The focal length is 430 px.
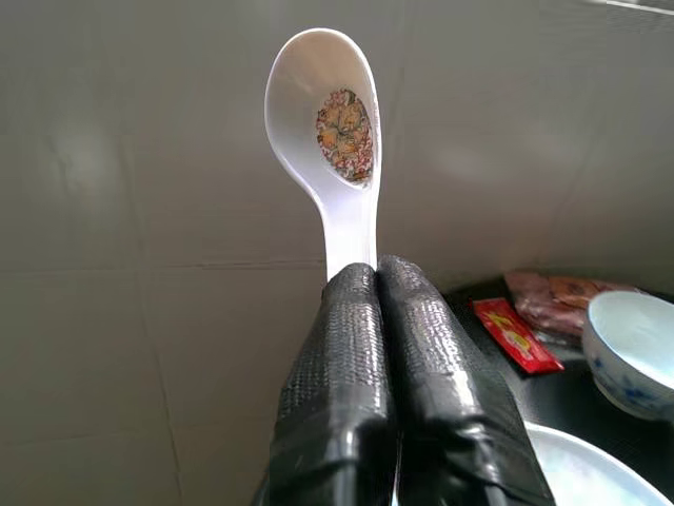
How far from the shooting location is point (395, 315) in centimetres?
7.3

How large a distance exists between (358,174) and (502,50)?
0.24 meters

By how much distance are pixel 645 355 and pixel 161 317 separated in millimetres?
419

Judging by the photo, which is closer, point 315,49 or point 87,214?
point 315,49

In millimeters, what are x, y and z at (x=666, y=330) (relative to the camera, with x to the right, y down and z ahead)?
(272, 68, 351)

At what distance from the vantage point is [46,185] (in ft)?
1.02

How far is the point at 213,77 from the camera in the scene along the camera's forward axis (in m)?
0.29

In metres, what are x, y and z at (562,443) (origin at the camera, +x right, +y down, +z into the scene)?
(0.133, 0.115, 0.249)

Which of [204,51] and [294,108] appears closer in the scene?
[294,108]

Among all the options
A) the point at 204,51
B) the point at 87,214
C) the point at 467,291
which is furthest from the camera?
the point at 467,291

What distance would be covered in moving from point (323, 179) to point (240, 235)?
0.23 metres

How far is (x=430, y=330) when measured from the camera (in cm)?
6.7

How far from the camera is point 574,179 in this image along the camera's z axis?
41.1 cm

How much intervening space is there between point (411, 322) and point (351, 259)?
0.07 m

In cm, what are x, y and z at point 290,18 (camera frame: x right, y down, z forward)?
(-3.1, -15.0, 27.9)

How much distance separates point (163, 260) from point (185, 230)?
1.49 inches

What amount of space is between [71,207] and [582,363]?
0.43 metres

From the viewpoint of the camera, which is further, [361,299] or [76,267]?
[76,267]

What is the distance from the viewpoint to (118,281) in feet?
1.22

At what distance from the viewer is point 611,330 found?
13.82 inches

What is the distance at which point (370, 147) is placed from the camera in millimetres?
144

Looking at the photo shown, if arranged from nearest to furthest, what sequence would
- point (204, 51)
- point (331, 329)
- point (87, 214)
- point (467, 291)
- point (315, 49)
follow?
point (331, 329) < point (315, 49) < point (204, 51) < point (87, 214) < point (467, 291)

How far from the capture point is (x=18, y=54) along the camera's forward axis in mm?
261
